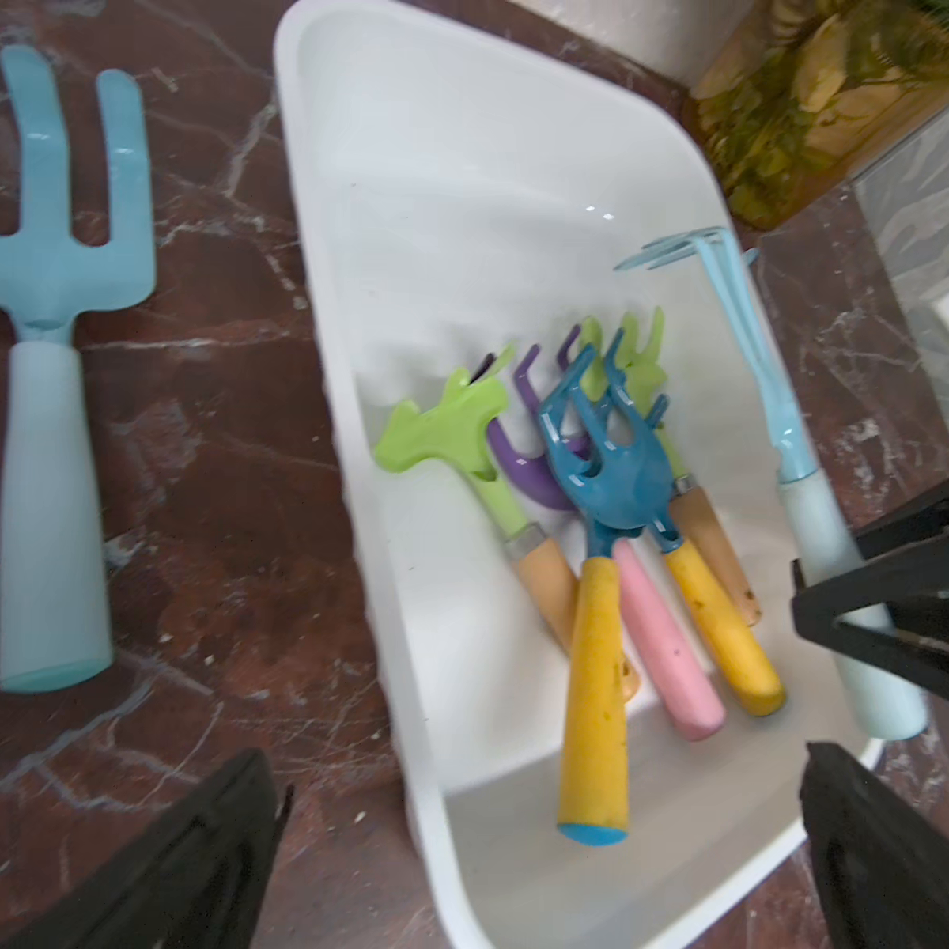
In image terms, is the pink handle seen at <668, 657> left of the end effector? no
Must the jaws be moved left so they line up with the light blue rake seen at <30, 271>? yes
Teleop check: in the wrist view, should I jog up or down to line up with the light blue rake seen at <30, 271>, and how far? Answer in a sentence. In the tool frame, the up-or-down offset from the tool line to the light blue rake seen at <30, 271> is 2.5 inches up.
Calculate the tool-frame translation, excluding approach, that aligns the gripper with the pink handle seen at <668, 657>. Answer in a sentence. To line the gripper up with the pink handle seen at <668, 657> in its own frame, it should move 2.6 inches right and 4.3 inches down.
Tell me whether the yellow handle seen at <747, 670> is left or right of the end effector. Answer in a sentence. In this image, the yellow handle seen at <747, 670> sits on the gripper's right.
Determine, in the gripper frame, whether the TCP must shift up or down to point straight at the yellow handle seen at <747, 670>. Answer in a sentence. To aim directly at the yellow handle seen at <747, 670>, the end effector must shift, in its own frame, down.
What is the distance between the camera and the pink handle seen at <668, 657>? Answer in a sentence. From where the picture was taken, the pink handle seen at <668, 657> is about 10.4 inches away.
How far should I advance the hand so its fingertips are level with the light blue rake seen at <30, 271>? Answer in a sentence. Along the gripper's pointing direction, the light blue rake seen at <30, 271> lies ahead of the fingertips by 5.2 inches.
